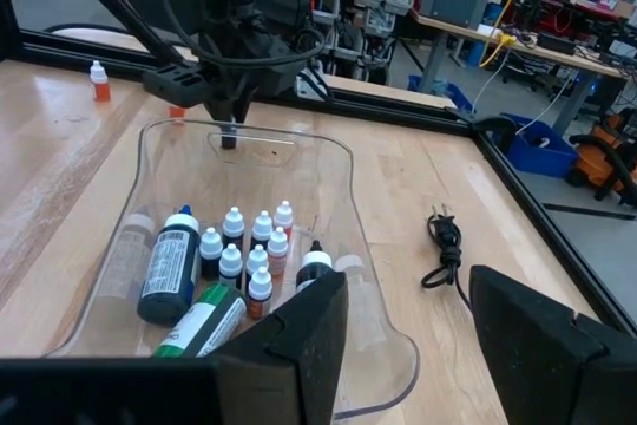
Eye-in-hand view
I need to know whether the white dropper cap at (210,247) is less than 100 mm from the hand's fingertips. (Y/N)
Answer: N
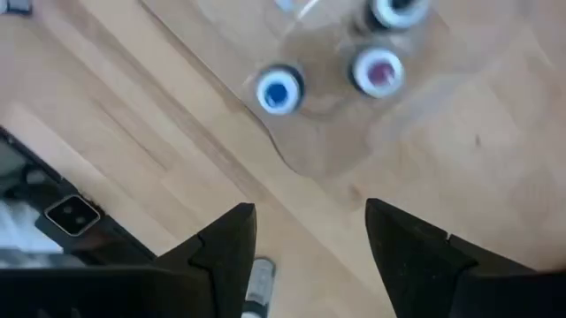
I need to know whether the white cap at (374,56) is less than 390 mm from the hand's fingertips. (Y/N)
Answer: Y
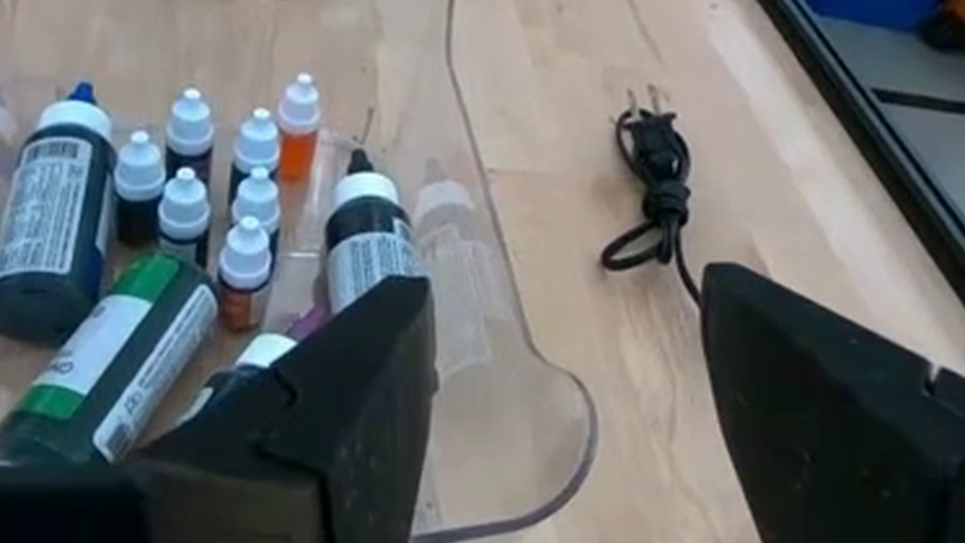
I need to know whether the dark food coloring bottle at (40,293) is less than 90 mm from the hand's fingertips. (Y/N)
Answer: N
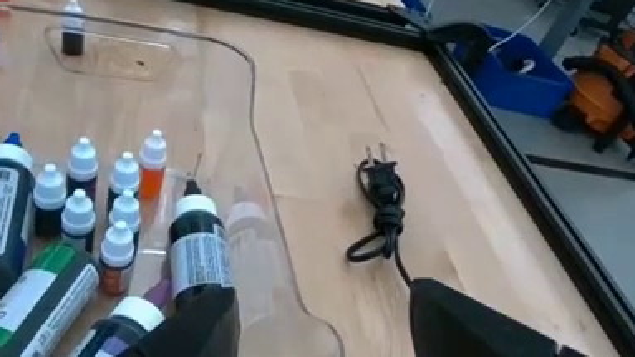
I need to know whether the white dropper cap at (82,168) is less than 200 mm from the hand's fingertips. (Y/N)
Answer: N
